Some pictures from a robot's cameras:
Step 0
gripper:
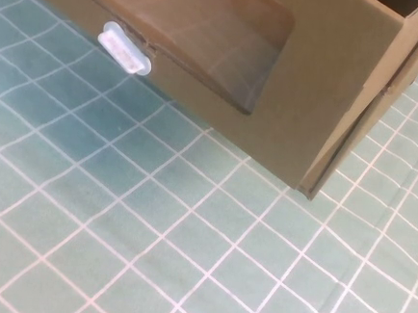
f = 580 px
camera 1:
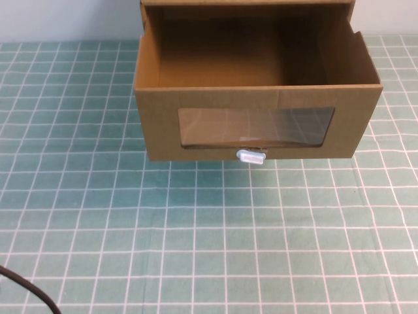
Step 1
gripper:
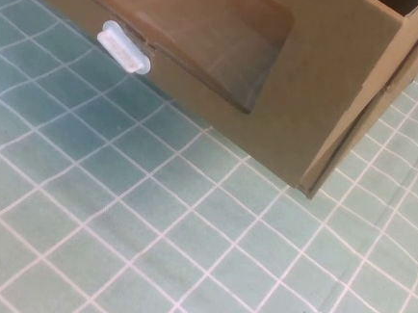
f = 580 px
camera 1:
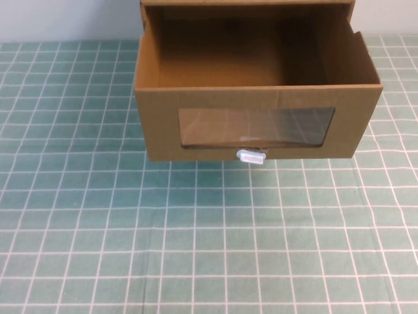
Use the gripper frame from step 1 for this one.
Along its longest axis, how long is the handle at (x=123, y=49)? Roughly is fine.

around 4 centimetres

